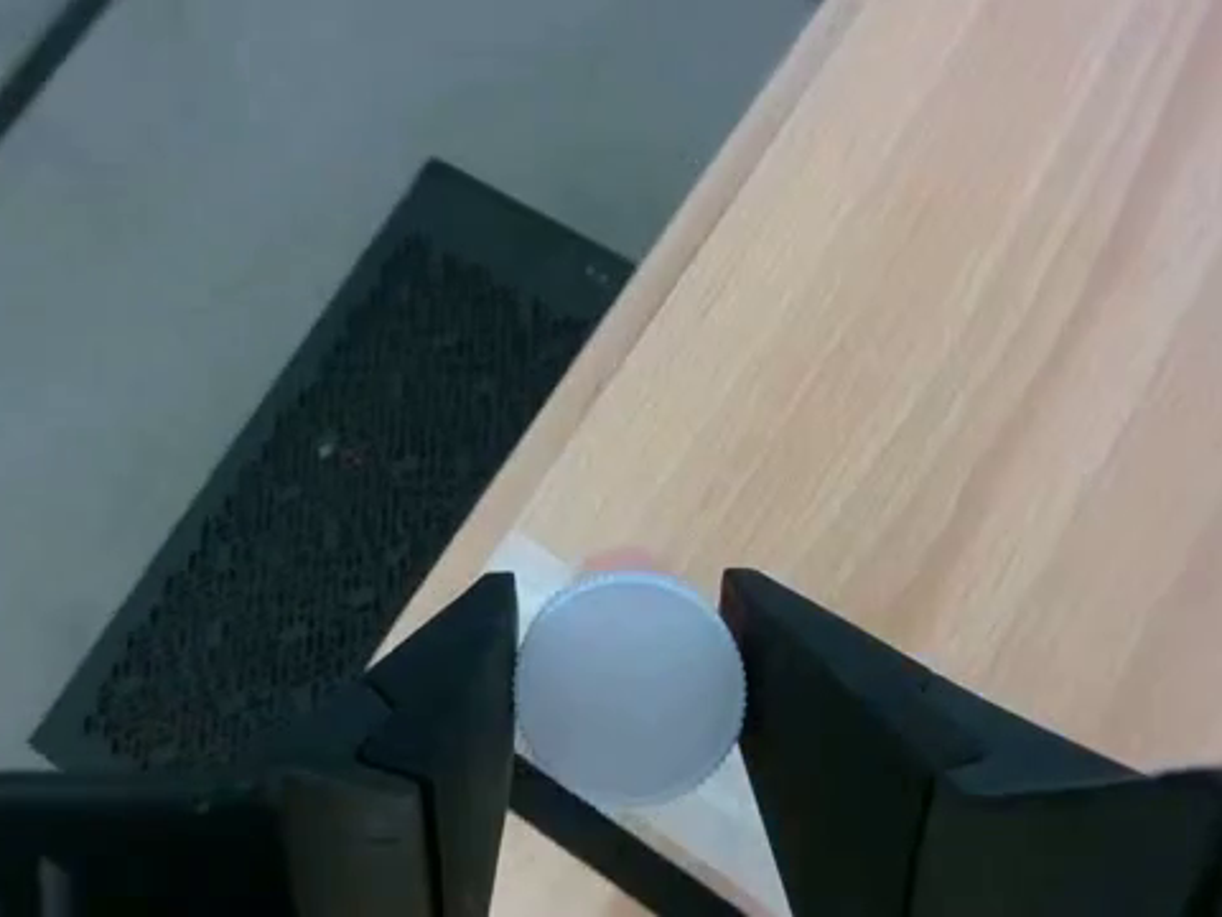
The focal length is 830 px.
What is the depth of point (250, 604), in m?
0.659
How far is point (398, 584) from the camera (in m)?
0.650
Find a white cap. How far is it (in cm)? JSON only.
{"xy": [627, 658], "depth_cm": 9.4}
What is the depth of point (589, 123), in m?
1.325
